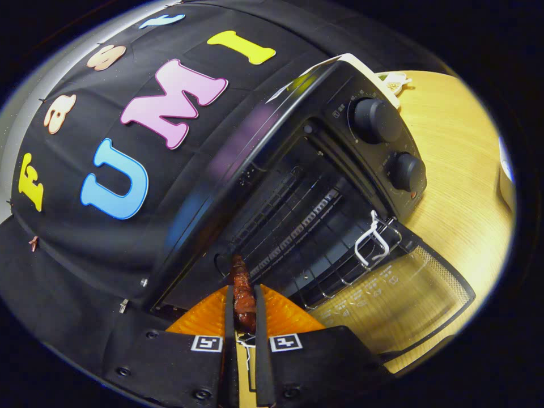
(1) The surface at <327, 116> or the surface at <351, 264>: which one is nearer the camera?
Solution: the surface at <327, 116>
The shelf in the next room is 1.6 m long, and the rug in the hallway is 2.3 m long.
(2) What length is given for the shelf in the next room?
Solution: 1.6 m
(3) distance camera the surface at <198, 115>
Solution: 54.9 centimeters
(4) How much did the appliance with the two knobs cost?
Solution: I can't tell its price from the photo.
(5) Find out if the surface at <105, 292> is farther than 30 centimeters from the camera
Solution: yes
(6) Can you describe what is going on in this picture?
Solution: A gripper is holding a reddish-brown item in front of an open countertop oven that stands on a wooden surface. Behind it, a black cloth is decorated with large colourful cut-out letters. The view is a wide, rounded one with dark corners.
(7) What is the distance between the camera and the toaster oven at pixel <270, 147>?
Solution: 9.6 centimeters
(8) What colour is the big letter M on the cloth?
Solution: The letter M is pink.
